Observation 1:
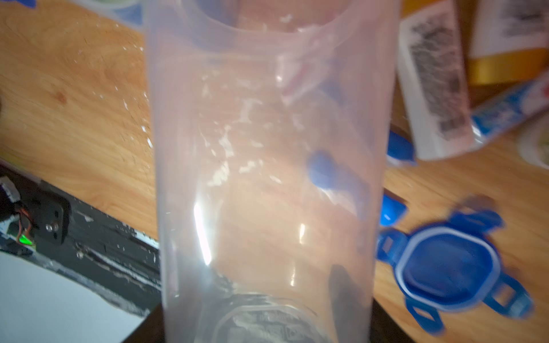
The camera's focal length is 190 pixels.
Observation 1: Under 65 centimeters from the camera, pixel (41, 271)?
yep
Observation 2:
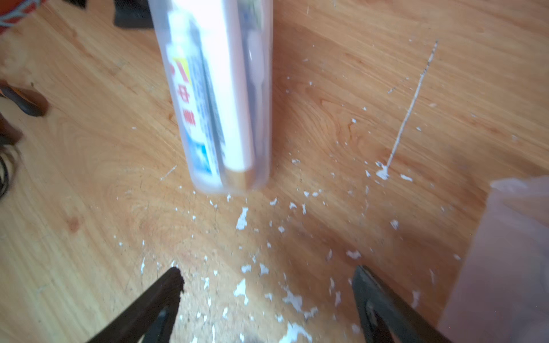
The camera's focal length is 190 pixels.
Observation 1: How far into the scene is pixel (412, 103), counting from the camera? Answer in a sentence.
Pixel (412, 103) appears at a camera distance of 16.0 centimeters.
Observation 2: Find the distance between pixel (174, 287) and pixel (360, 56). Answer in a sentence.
Pixel (174, 287) and pixel (360, 56) sit about 27.2 centimeters from each other.
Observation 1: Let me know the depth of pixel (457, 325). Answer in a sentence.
Relative to the camera, pixel (457, 325) sits at a depth of 20.3 centimeters.
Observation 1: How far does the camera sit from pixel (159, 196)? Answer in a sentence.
Relative to the camera, pixel (159, 196) sits at a depth of 23.4 centimeters.
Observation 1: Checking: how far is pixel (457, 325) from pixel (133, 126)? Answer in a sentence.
The 3D distance between pixel (457, 325) and pixel (133, 126) comes to 41.1 centimeters.
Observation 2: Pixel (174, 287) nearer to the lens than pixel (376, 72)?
yep
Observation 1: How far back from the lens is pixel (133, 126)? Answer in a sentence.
The distance between the camera and pixel (133, 126) comes out to 22.4 centimeters.
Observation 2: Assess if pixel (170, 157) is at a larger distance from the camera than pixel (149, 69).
nope
